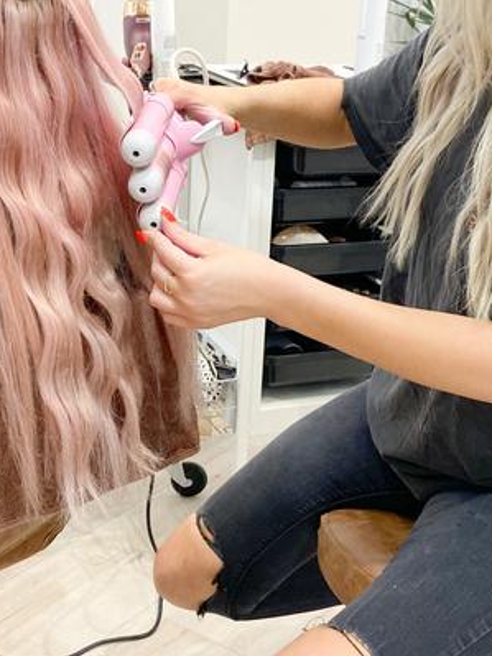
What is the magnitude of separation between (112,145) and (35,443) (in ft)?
0.96

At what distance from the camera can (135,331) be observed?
1095 mm

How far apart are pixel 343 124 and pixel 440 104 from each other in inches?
9.8

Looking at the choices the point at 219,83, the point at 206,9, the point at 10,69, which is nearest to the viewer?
the point at 10,69

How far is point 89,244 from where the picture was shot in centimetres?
102

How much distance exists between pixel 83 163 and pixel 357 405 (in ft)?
1.74

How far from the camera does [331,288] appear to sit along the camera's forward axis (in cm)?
104

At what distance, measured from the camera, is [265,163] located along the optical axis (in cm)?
190

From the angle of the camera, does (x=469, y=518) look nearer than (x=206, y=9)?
Yes

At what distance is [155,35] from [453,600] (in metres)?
1.33

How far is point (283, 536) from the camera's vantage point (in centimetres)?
128

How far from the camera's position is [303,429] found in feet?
4.48

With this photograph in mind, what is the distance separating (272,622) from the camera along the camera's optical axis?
1.81m

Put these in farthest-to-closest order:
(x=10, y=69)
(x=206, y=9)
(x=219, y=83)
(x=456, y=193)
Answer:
1. (x=206, y=9)
2. (x=219, y=83)
3. (x=456, y=193)
4. (x=10, y=69)

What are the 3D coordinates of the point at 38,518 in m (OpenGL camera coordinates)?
(-0.21, -0.19, -1.08)

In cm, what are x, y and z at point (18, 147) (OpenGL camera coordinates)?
(-20, 16, -93)

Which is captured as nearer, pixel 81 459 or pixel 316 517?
pixel 81 459

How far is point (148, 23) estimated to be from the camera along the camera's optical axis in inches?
79.0

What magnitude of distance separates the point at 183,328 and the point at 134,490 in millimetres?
1095

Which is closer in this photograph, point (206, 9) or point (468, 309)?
point (468, 309)

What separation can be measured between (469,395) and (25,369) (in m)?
0.41

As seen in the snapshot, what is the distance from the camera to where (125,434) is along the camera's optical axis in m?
1.09

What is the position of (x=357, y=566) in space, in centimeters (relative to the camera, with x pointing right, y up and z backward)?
(12, -25, -114)
